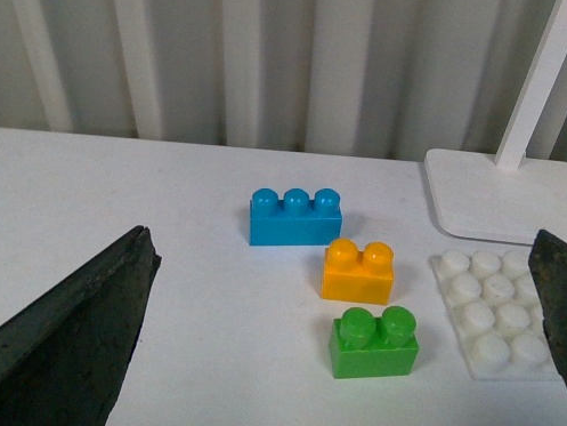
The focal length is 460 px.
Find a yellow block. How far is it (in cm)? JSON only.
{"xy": [358, 271], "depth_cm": 42.2}
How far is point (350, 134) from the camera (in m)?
0.689
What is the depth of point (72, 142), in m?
0.644
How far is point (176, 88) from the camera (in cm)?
67.8
